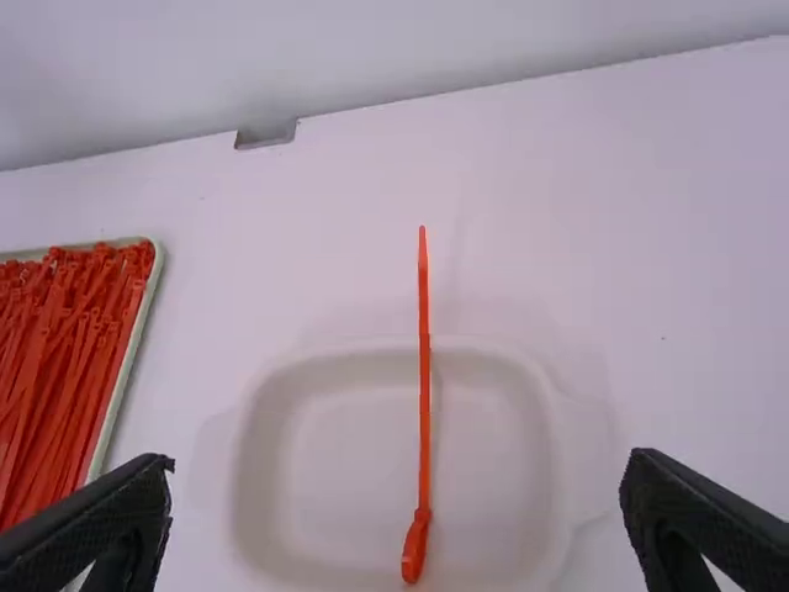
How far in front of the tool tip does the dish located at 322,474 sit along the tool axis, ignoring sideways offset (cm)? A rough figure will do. 16 centimeters
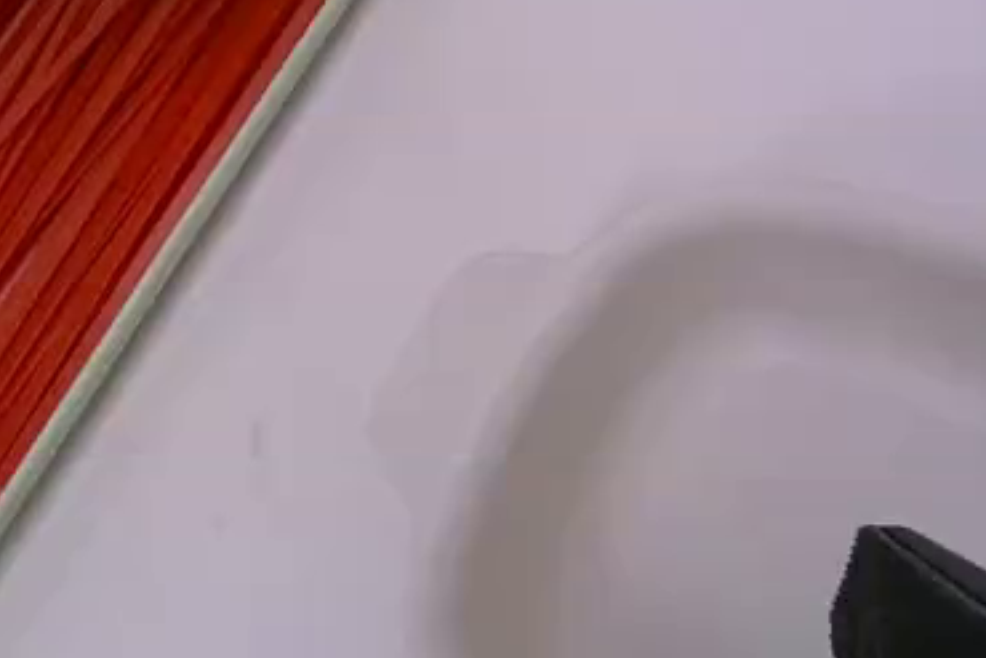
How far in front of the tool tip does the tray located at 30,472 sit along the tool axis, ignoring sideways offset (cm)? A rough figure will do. 17 centimeters
